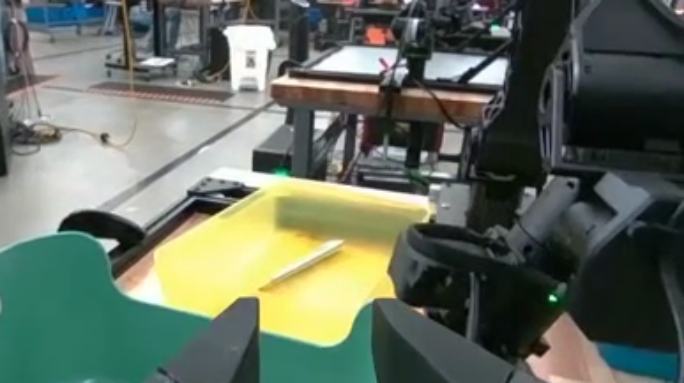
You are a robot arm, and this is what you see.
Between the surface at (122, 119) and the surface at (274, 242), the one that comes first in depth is the surface at (274, 242).
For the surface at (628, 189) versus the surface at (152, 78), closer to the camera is the surface at (628, 189).
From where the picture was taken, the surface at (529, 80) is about 58cm away.
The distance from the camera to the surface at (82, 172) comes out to 325cm.
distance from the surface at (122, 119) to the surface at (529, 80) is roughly 422cm
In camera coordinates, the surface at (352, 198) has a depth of 70cm.
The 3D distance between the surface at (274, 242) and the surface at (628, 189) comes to 45cm.
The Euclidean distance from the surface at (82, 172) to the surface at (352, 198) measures 299cm.
